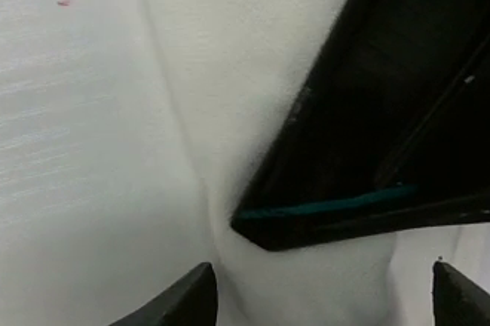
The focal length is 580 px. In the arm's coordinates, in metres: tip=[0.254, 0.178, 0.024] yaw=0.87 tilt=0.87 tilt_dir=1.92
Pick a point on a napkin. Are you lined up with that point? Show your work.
Napkin: pixel (250, 12)
Where the gripper would land if lowered straight down: (320, 271)
Offset right in the image ≈ -0.017 m
Offset up in the image ≈ 0.063 m
Image right, in the arm's axes = (cos(yaw), sin(yaw)) = (cos(0.87), sin(0.87)) = (0.645, 0.764)
Image up, in the arm's axes = (-sin(yaw), cos(yaw)) = (-0.764, 0.645)
Move = offset right * image right + offset up * image up = -0.017 * (0.645, 0.764) + 0.063 * (-0.764, 0.645) = (-0.059, 0.028) m
Target = tip + move = (0.254, 0.178) + (-0.059, 0.028) = (0.195, 0.206) m
Distance to move = sqrt((-0.059)^2 + 0.028^2) = 0.065 m
Lined up (within 0.02 m)? 0.065 >= 0.02, so no
